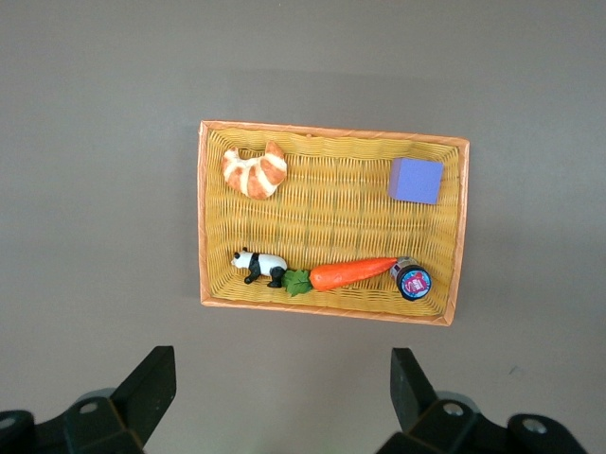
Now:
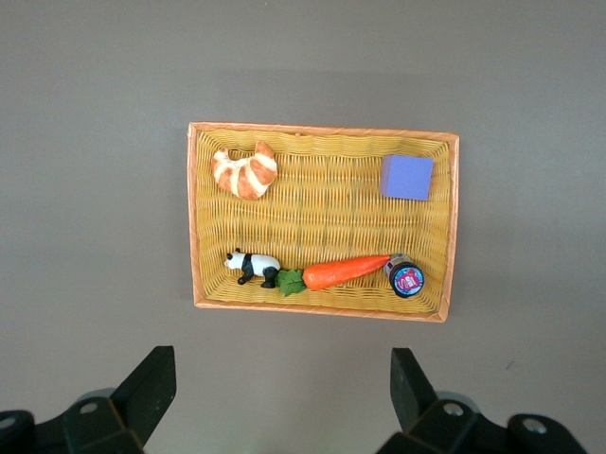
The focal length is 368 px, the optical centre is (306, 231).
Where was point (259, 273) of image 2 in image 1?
[266, 273]
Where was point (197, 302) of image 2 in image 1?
[204, 300]
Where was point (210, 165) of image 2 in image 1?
[220, 164]
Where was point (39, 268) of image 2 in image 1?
[45, 262]
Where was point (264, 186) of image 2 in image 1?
[273, 186]
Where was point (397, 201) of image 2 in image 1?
[405, 204]
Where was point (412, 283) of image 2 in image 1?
[419, 286]
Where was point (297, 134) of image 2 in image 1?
[308, 135]
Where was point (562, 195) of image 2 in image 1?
[569, 202]
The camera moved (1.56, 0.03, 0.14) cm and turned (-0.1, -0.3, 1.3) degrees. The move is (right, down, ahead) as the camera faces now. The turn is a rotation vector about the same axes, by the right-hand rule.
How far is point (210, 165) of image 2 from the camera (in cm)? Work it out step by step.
In image 1: (220, 164)
Lens distortion: small
Without the rotation = (220, 164) rotated by (0.1, 0.3, -1.3) degrees = (220, 165)
Shift in x = 220 - 210 = 10 px
Pixels from centre = 220 - 306 = -86 px
Depth = (focal length * move right - pixels from centre * move ahead) / shift = (368 * 1.56 - (-86) * 0.14) / 10 = (574.08 - (-12.04)) / 10 = 586.12 / 10 = 58.6 cm
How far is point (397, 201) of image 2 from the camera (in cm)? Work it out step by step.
In image 1: (405, 204)
Lens distortion: small
Without the rotation = (405, 204) rotated by (0.1, 0.3, -1.3) degrees = (406, 201)
Shift in x = 406 - 397 = 9 px, too small to triangulate
Depth by eye: about 59.3 cm
